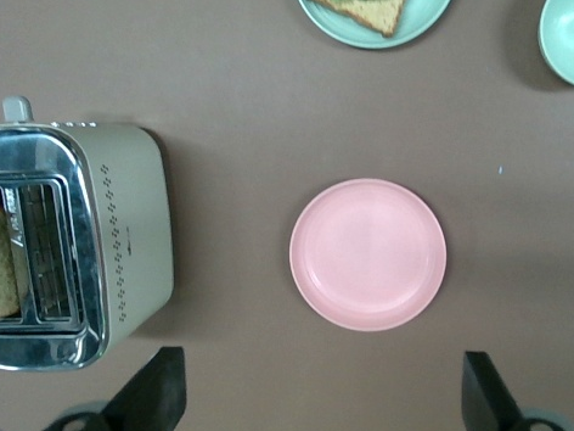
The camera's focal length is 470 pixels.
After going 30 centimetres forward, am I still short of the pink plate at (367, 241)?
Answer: yes
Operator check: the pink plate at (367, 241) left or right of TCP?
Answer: right
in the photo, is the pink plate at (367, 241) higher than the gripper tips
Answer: yes
